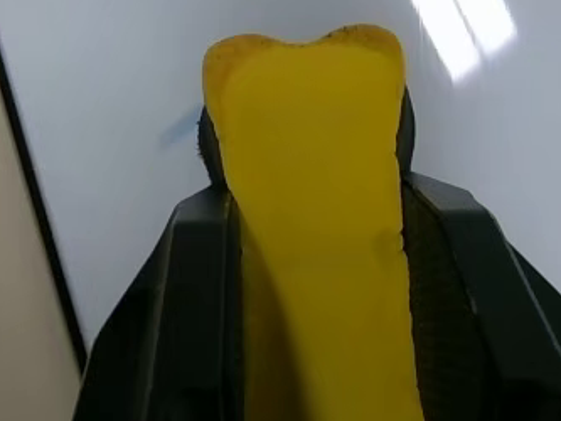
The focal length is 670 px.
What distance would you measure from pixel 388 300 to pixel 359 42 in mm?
38

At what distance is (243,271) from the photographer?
89mm

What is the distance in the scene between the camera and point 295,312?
0.088 m

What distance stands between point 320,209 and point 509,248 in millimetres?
25

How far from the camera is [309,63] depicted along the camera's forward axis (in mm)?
94

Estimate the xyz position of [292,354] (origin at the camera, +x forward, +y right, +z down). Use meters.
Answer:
(0.088, 0.001, 0.018)

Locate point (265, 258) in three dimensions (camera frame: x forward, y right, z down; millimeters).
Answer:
(89, -2, 6)

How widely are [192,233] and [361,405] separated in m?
0.031

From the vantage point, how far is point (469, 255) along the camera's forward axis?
75 millimetres

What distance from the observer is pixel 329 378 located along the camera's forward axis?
0.087 metres

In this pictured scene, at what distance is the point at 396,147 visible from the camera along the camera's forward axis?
0.308 feet

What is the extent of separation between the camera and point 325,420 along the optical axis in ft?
0.284

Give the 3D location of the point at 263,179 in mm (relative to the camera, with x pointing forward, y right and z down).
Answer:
(91, -2, -4)

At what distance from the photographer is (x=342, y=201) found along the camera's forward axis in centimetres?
9.0

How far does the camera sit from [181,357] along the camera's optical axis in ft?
0.210
